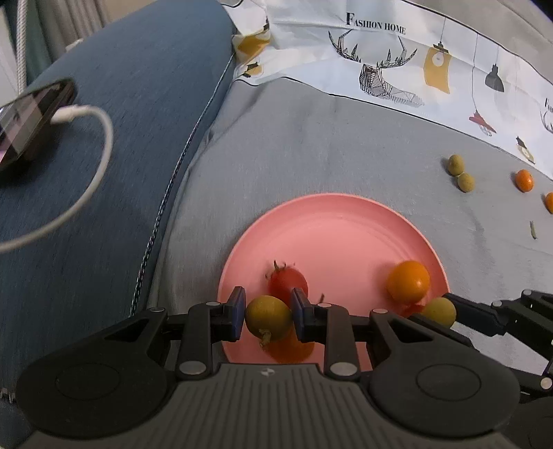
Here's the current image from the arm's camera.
Question: i need the depth for point (146, 226)
Give it in mm.
Answer: 186 mm from the camera.

Question: Depth estimate for point (428, 260), please. Give it in mm.
Answer: I'd say 202 mm.

Question: Distance from point (161, 201) to point (355, 29)? Give it in mm.
Answer: 484 mm or so.

